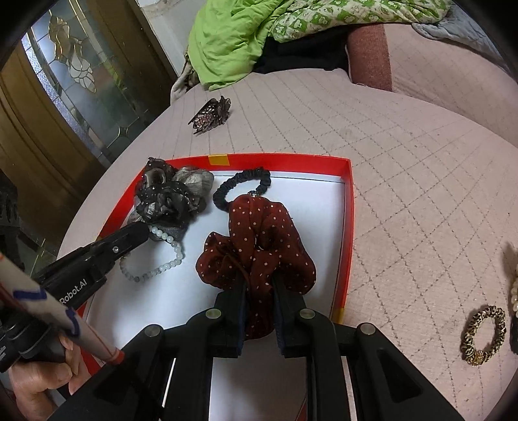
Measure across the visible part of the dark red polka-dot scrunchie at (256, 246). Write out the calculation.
True size ~ 6.0 cm
Edge pixels: (219, 288), (297, 232)
Size in the image = sqrt((297 - 219)**2 + (288 - 232)**2) = 96 px
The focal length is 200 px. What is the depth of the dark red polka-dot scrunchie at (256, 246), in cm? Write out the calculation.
Depth = focal length * true size / size in the image = 200 * 6.0 / 96 = 12.5 cm
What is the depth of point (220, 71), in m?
0.40
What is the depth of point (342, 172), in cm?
16.6
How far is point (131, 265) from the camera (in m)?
0.18
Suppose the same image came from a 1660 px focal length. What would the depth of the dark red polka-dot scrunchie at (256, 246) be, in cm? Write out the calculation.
Depth = focal length * true size / size in the image = 1660 * 6.0 / 96 = 103.8 cm
